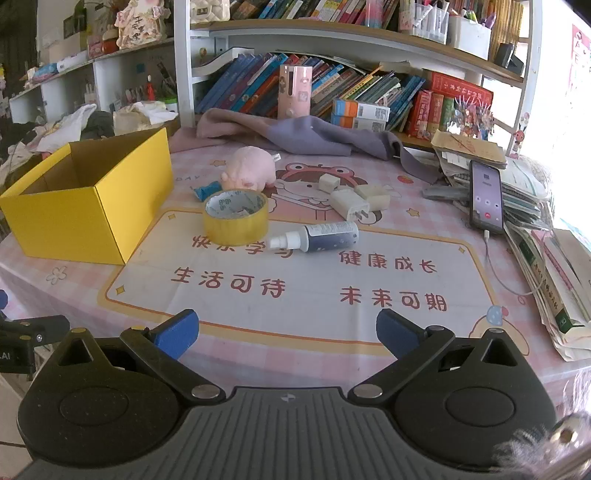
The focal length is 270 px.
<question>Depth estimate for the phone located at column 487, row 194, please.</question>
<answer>418 millimeters</answer>
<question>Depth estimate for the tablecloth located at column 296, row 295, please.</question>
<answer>298 millimeters</answer>
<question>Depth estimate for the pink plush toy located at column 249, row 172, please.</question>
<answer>407 millimeters</answer>
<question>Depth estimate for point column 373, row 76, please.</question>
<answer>618 millimeters</answer>
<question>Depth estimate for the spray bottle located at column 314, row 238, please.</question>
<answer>335 millimeters</answer>
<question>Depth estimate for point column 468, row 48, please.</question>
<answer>426 millimeters</answer>
